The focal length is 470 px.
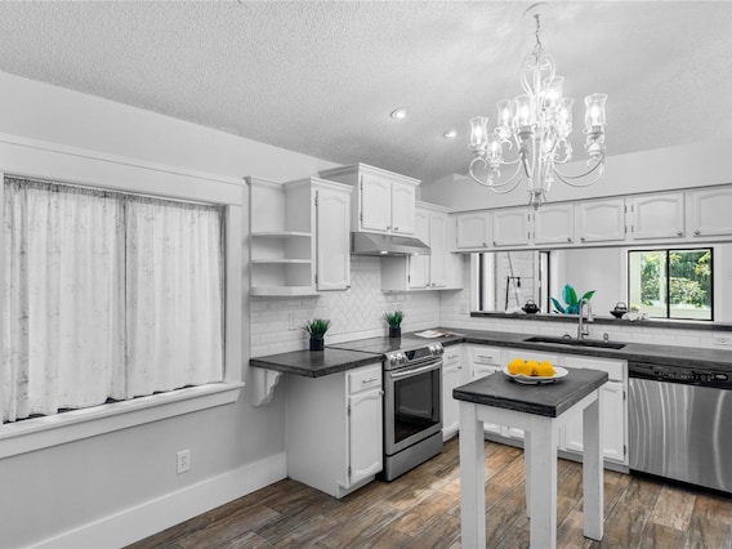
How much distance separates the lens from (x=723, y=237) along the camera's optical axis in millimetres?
3627

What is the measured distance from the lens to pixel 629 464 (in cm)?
360

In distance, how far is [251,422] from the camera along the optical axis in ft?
11.2

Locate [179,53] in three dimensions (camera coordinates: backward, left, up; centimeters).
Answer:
(-252, 101, 119)

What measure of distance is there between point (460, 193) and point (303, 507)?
3344mm

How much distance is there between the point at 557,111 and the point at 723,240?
7.38 ft

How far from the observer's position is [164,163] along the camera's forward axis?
2.91m

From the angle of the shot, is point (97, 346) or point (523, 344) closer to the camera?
point (97, 346)

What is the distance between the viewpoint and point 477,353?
14.6 ft

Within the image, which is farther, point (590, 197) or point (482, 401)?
point (590, 197)

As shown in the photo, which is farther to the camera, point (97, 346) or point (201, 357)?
point (201, 357)

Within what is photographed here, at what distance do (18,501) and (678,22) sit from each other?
443cm

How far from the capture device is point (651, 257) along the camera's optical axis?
4736mm

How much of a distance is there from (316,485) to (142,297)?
1.81 m

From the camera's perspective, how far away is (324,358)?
336cm

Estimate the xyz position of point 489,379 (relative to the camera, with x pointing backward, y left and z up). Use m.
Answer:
(-2.71, -0.71, -0.60)

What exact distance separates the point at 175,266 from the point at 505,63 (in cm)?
254

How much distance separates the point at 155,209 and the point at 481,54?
2.27 metres

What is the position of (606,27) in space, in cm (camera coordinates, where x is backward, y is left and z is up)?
(-277, -141, 145)

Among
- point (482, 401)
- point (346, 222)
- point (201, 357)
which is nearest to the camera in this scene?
point (482, 401)

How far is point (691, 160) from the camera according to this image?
3741 millimetres

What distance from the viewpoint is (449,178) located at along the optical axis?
5.08 meters

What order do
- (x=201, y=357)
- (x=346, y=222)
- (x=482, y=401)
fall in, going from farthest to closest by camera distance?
(x=346, y=222) > (x=201, y=357) > (x=482, y=401)
